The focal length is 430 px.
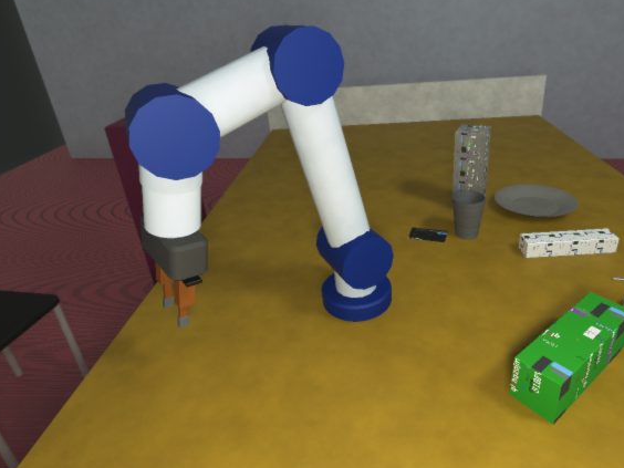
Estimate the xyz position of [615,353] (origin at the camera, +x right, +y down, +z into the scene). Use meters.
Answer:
(0.454, 0.178, 0.626)

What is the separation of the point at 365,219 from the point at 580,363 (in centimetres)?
36.5

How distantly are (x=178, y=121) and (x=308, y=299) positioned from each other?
17.89 inches

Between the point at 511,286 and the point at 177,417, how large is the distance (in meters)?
0.61

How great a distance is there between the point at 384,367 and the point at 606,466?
0.978 feet

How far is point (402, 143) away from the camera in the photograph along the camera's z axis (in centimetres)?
162.9

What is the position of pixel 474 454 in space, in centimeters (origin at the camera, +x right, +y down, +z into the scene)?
(20.0, 27.0, 53.4)

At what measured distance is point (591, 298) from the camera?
645 mm

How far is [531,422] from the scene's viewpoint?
0.56 meters

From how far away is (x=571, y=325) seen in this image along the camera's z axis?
23.65 inches

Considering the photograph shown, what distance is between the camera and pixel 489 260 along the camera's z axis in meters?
0.89

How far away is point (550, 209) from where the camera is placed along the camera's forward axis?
3.413ft

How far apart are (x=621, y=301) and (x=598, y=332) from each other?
21.0cm

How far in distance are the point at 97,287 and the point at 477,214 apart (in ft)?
7.94

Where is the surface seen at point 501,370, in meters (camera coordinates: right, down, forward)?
(0.284, 0.202, 0.639)

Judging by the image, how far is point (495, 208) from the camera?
3.560 ft

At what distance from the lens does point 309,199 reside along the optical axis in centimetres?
125.3

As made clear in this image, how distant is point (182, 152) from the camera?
51.1cm
